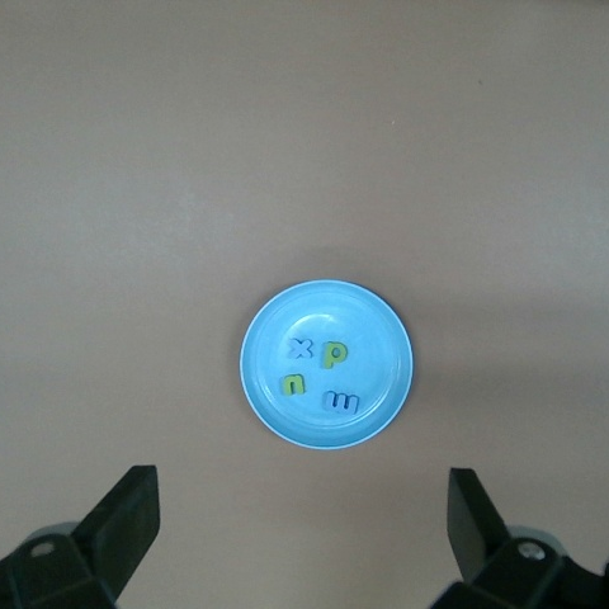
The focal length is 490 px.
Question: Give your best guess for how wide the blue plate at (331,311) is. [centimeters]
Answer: 20.1 cm.

